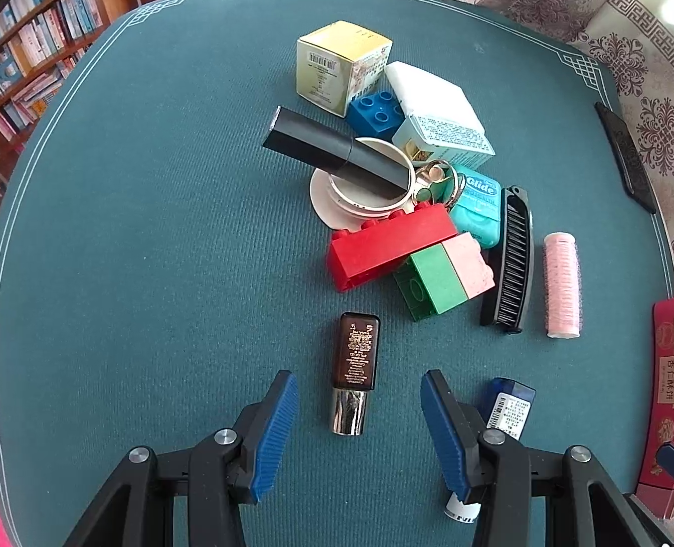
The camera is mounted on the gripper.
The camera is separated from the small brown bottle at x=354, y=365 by 5.3 inches.
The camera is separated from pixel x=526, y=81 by 9.6 inches.
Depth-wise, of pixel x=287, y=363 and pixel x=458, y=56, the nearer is pixel x=287, y=363.
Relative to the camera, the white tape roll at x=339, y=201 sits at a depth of 6.2 inches.
